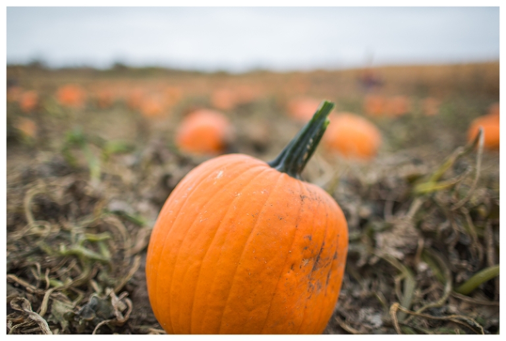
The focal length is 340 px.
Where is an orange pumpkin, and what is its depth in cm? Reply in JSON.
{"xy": [248, 247], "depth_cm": 37.0}
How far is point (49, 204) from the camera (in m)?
0.613
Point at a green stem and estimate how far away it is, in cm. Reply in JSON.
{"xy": [304, 143], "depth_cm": 45.7}
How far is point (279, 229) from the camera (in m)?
0.378
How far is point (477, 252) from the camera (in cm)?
52.9
